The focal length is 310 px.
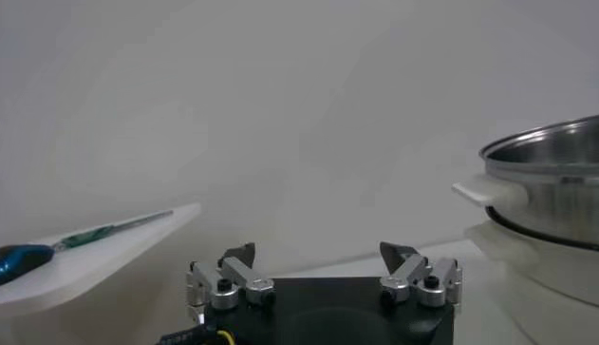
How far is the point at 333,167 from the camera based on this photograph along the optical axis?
657 millimetres

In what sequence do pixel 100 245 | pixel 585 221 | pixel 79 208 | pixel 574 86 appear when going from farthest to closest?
1. pixel 79 208
2. pixel 574 86
3. pixel 100 245
4. pixel 585 221

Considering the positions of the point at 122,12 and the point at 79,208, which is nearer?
the point at 122,12

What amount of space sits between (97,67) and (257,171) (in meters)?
0.384

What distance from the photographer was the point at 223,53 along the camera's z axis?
0.616m

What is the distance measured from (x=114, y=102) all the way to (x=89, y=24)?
0.153 metres

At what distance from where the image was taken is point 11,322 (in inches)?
32.07

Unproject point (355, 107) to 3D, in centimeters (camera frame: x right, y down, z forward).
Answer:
(11.3, -13.0, 63.0)

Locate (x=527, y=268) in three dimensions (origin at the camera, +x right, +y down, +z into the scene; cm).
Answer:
(24.1, 10.1, 32.5)

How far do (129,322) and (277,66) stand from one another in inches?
27.67

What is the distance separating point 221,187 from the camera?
672 millimetres

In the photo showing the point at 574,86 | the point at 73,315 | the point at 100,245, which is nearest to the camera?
the point at 100,245

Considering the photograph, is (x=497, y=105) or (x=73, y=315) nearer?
(x=497, y=105)

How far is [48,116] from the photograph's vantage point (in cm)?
64.9

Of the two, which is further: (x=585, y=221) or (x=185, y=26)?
(x=185, y=26)

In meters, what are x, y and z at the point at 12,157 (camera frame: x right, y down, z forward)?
(-0.618, -0.033, 0.669)

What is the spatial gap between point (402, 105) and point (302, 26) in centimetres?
25.3

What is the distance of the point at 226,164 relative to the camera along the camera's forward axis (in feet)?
2.168

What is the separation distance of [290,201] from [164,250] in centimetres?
31.4

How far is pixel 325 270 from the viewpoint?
0.679 m

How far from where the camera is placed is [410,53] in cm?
60.6

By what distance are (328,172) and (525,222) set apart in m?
0.388

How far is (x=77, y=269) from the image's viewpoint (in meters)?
0.351
